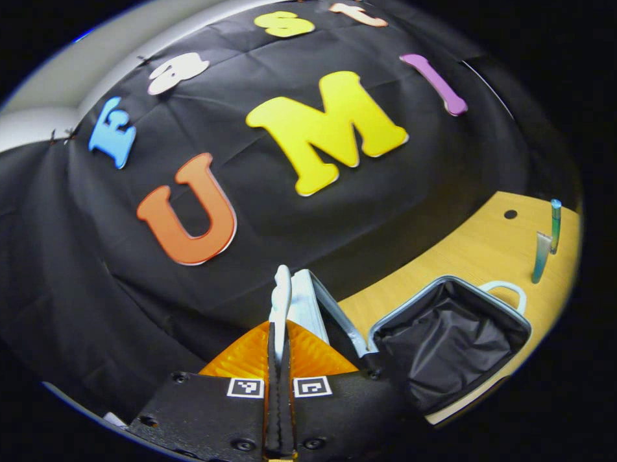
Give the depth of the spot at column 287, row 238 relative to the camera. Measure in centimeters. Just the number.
51.2

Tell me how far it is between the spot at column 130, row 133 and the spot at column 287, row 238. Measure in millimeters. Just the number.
593

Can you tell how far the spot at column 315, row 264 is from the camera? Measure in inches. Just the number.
21.2

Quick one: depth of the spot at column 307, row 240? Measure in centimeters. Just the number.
51.7

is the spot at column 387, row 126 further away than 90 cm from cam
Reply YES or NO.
NO.

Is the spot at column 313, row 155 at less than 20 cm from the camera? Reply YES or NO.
NO.

